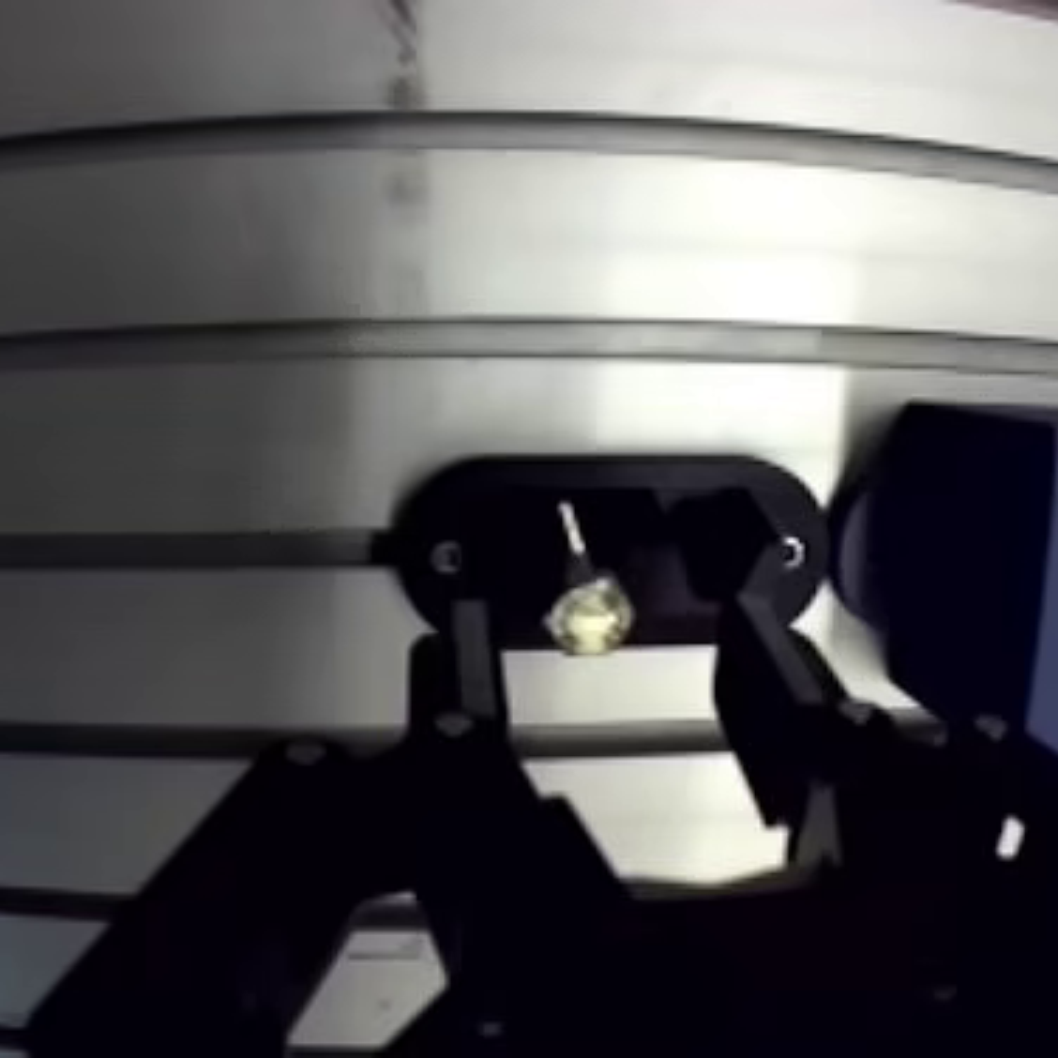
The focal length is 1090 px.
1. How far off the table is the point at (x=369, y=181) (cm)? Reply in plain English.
It's 0.0 cm up.
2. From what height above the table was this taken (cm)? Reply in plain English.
It's 25.4 cm up.
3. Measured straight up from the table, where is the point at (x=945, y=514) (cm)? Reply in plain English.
It's 2.9 cm up.
